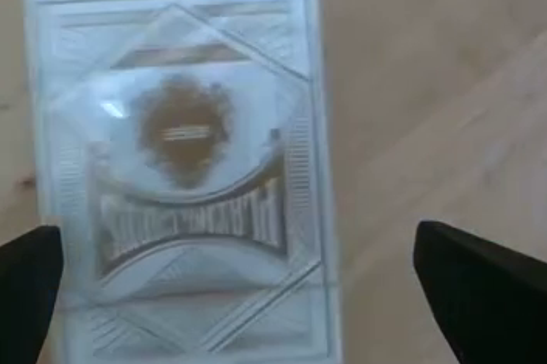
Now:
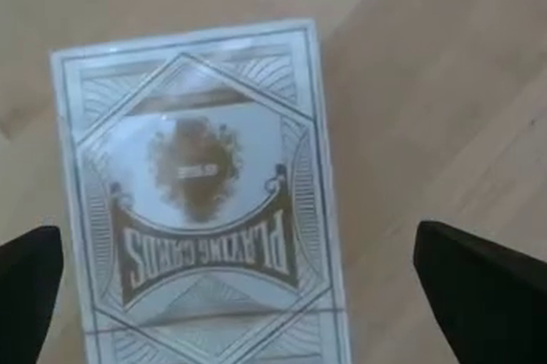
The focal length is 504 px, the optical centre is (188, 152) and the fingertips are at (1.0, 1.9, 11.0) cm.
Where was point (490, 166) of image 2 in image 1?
[435, 153]
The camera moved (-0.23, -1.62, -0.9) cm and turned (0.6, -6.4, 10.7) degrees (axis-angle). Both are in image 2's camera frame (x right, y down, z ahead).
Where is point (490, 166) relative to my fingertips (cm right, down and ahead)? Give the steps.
In image 1: (435, 153)
Lens distortion: small
Without the rotation = (435, 153) rotated by (-0.6, 6.4, -10.7) degrees = (505, 104)
Disparity in y = 104 − 166 = -62 px
Pixels from centre = 104 − 152 = -48 px
Depth = (focal length × move down − pixels from centre × move ahead) ÷ disparity = (504 × (-1.62) − (-48) × (-0.9)) ÷ (-62) = (-816.48 − 43.2) ÷ (-62) = -859.68 ÷ (-62) = 13.9 cm
Right of the camera = (x − centre x) × depth ÷ focal length = (490 − 188) × 13.9 ÷ 504 = 8.3 cm
Down from the camera = (y − centre y) × depth ÷ focal length = (166 − 152) × 13.9 ÷ 504 = 0.4 cm
Offset = (right, down, depth) − fingertips = (8.3, 0.4, 13.9) − (1.0, 1.9, 11.0) = (7.3, -1.5, 2.9) cm
Between the fingers? no
